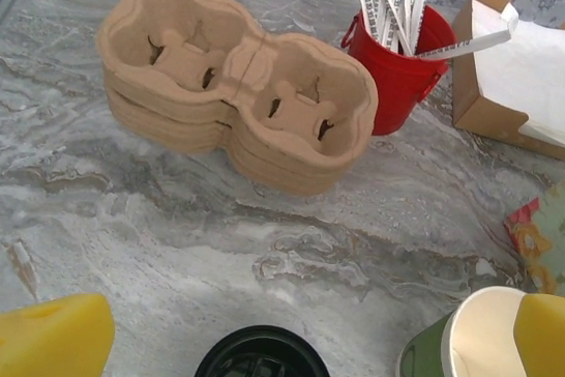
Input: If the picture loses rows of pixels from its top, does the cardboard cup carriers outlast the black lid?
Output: No.
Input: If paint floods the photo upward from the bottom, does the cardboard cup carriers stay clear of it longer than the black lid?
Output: Yes.
